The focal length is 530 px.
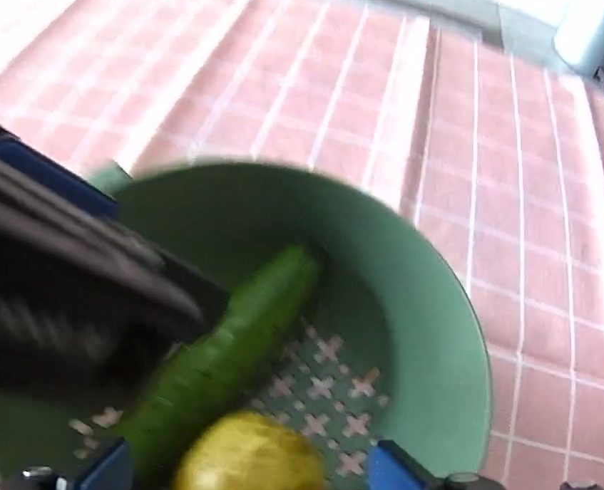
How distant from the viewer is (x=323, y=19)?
479mm

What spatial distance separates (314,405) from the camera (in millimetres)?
261

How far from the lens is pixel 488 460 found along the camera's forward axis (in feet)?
0.83

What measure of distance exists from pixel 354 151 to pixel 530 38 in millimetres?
1299

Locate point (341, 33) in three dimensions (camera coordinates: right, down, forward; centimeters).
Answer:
(3.9, -19.7, 46.7)

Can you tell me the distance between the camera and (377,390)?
0.26 m

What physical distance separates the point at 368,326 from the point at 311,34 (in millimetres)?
304

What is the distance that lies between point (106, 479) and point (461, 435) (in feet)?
0.46

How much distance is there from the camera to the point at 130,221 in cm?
23.5

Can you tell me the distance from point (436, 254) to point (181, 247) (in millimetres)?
119

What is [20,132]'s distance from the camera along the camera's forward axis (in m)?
0.35

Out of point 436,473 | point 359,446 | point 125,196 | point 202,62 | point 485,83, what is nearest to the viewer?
point 436,473

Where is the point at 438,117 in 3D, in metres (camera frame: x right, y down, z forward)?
(0.109, -0.104, 0.410)

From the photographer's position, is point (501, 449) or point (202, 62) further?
point (202, 62)

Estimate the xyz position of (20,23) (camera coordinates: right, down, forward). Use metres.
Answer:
(-0.269, -0.232, 0.446)

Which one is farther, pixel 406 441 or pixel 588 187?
pixel 588 187

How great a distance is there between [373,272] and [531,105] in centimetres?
29.8

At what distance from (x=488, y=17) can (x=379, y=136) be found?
126.9cm

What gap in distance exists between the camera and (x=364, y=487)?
0.23 metres

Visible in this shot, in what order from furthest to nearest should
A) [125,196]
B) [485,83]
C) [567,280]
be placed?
[485,83], [567,280], [125,196]

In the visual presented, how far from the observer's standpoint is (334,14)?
0.49 meters

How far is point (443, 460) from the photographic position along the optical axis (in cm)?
19.2
